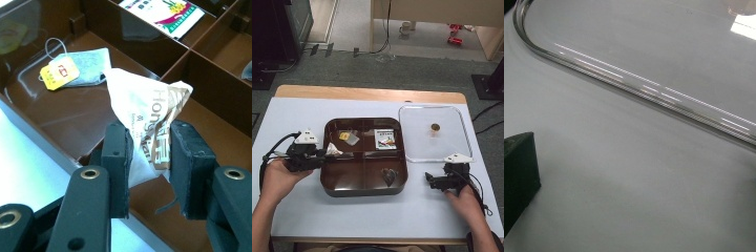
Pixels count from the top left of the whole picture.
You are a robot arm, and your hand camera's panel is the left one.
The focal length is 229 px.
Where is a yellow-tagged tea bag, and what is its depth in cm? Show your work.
Location: (81, 66)
Edges: (40, 74), (111, 65)
Apparent size = √((111 - 40)² + (74 - 65)²) = 72 px
Physical size ≈ 6.6 cm
Depth = focal length · physical size / apparent size = 229 · 6.6 / 72 = 21.0 cm
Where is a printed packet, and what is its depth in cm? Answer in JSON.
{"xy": [163, 10], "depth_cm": 25.6}
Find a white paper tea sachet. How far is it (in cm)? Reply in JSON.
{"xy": [147, 112], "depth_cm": 9.6}
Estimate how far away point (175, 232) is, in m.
0.163
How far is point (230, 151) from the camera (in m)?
0.193
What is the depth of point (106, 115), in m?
0.199
